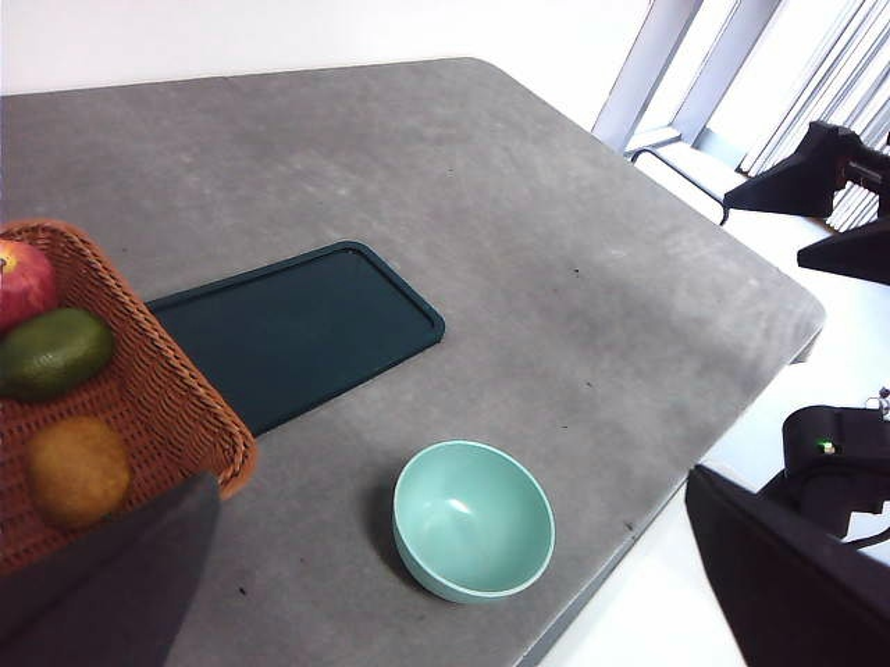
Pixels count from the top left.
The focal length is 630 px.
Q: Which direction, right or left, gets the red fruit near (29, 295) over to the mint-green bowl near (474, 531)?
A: right
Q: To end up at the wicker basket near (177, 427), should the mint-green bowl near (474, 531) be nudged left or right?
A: left
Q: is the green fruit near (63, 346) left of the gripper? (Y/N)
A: Y
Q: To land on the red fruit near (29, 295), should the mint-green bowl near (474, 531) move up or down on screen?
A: up
